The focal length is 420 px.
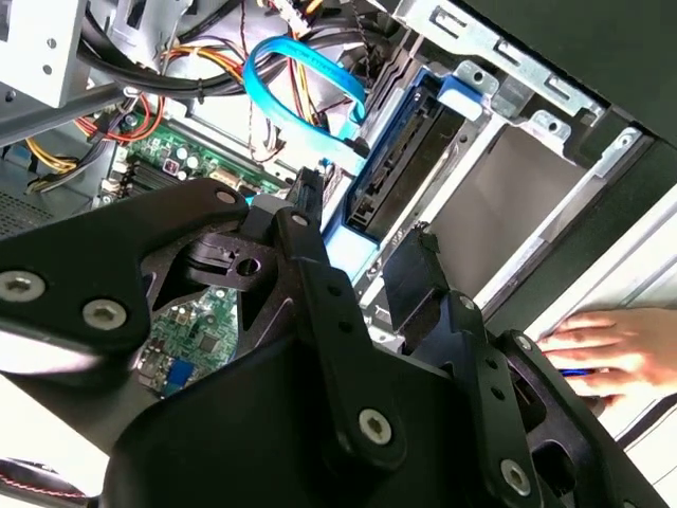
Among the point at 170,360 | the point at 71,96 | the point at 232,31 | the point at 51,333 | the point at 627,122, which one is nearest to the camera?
the point at 51,333

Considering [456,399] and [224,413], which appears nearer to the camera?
[224,413]

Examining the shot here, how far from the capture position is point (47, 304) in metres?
0.06

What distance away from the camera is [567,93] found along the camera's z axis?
0.15m

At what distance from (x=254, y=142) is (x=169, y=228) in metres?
0.25

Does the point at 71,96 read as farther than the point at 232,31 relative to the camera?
No

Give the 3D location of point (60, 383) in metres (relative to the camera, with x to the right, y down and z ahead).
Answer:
(-0.040, 0.019, 0.061)

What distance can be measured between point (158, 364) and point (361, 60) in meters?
0.35

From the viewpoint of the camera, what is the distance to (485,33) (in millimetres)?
137

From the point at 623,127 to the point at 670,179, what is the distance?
1.07 inches

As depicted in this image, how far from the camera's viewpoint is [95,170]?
1.130ft

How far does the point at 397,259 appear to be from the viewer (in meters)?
0.15

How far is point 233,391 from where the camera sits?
0.07 meters

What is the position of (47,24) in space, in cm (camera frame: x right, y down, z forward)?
(-10.4, -8.1, 14.8)

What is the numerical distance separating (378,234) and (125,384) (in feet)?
0.47

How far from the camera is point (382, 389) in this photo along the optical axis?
71mm

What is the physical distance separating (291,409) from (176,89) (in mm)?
236

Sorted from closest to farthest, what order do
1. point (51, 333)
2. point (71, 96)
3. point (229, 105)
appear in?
1. point (51, 333)
2. point (71, 96)
3. point (229, 105)

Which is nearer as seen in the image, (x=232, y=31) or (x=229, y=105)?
(x=232, y=31)

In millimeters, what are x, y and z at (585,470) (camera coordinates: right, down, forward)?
(52, 45, 86)

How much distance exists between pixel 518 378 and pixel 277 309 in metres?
0.07

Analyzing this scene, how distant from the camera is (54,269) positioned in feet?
0.22

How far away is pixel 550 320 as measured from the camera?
40.4 cm
